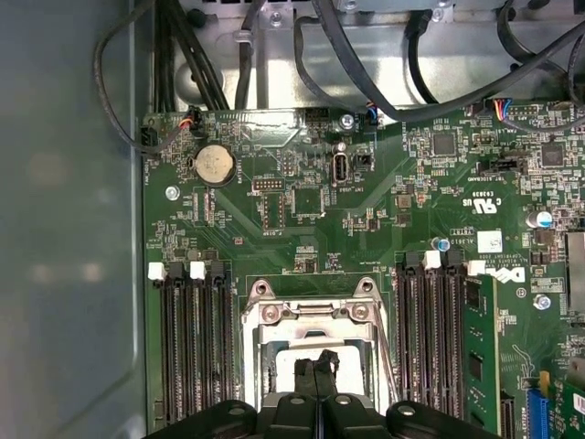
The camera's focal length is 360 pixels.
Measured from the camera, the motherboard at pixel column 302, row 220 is 19.4 cm away.
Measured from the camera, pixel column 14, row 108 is 11.0 cm away.
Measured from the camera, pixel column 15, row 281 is 10.9 cm away.
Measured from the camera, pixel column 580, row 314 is 19.0 cm away.
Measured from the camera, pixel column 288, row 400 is 10.9 cm away.
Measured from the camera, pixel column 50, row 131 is 12.6 cm away.
